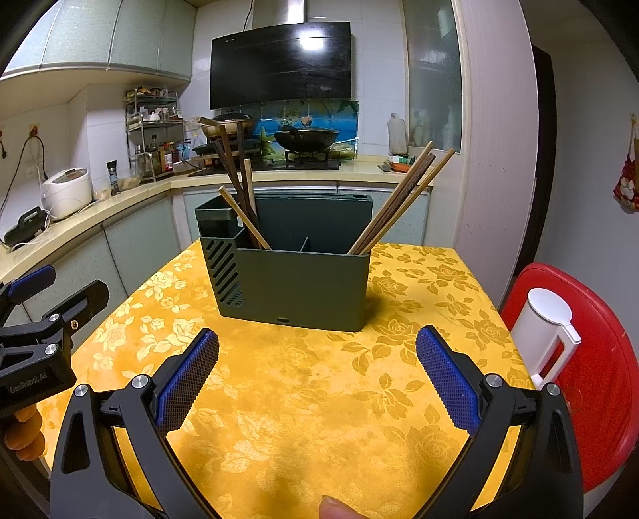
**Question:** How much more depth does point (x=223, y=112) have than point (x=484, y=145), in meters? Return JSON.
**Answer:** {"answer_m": 0.75}

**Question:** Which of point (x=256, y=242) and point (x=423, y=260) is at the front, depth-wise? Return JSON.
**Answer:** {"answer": "point (x=256, y=242)"}

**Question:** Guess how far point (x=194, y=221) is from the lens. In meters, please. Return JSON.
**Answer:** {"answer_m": 1.08}

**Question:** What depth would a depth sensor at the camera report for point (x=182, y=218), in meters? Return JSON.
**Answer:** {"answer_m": 1.08}

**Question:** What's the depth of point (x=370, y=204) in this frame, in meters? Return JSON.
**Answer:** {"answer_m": 0.27}

